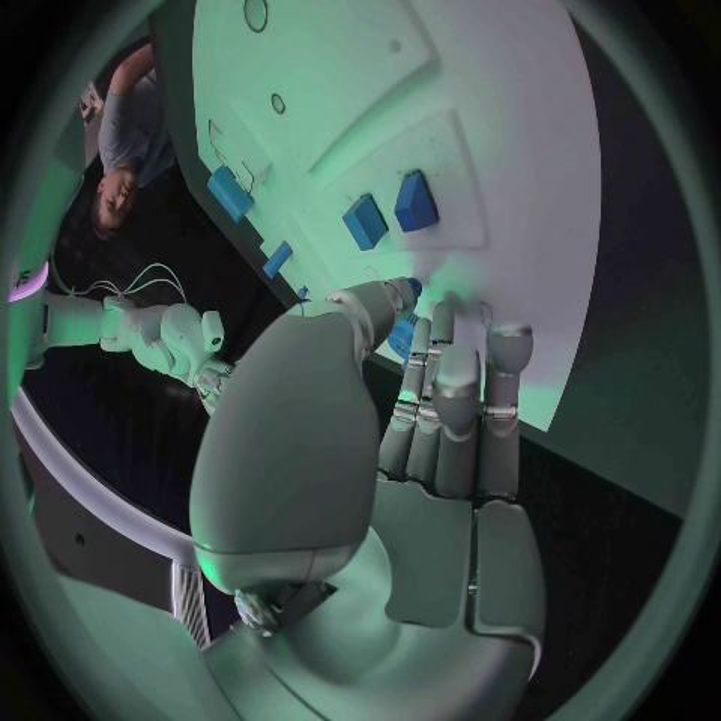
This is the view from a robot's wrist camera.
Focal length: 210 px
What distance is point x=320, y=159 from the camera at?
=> Approximately 4.4 inches
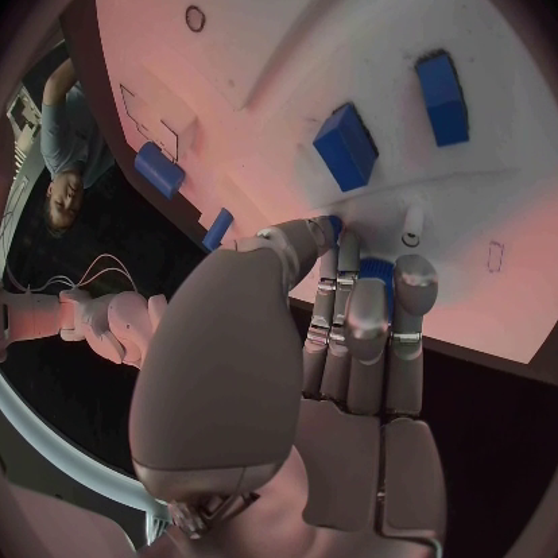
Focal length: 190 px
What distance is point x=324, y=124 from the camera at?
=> Approximately 2.6 inches
